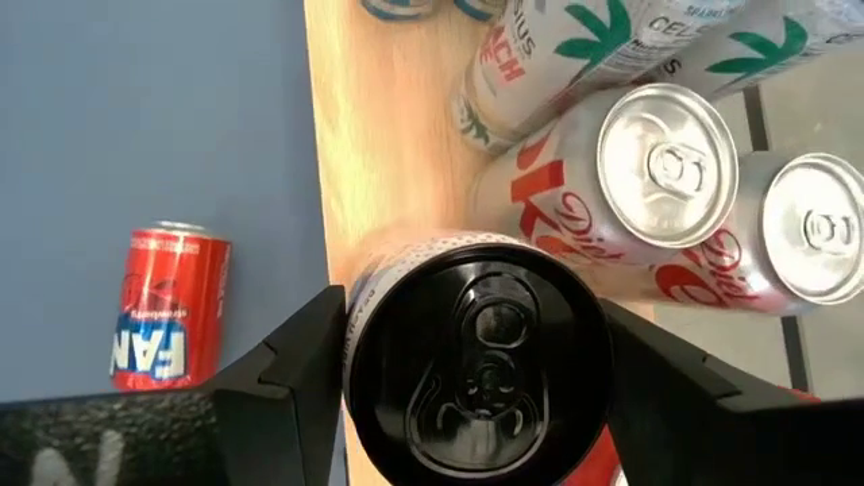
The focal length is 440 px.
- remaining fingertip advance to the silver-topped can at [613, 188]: 3.7cm
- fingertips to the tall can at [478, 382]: 2.4cm
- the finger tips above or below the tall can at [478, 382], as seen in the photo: Above
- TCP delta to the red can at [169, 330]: Left: 19.4cm, then down: 10.4cm, then forward: 16.3cm
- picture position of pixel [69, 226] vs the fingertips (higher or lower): Higher
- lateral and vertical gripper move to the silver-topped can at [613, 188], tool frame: Right: 4.4cm, then up: 2.5cm
